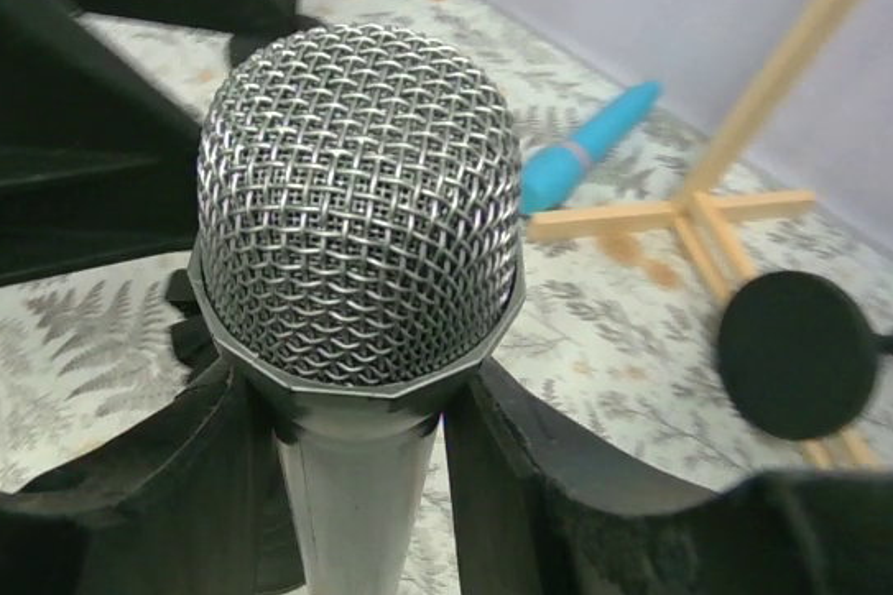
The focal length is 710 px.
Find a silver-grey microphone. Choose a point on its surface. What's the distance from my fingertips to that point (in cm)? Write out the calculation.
Where the fingertips would meet: at (358, 348), depth ≈ 14.9 cm
Silver-grey microphone: at (357, 273), depth ≈ 8.4 cm
Forward = object depth - fingertip depth = 8.4 - 14.9 = -6.5 cm
Right of the fingertips ≈ 0.0 cm
Down from the fingertips ≈ -1.7 cm
Total distance = √(forward² + right² + down²) = √((-6.5)² + 0.0² + (-1.7)²) = 6.7 cm
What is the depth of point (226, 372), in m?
0.12
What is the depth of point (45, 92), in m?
0.12
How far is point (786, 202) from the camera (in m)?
0.61
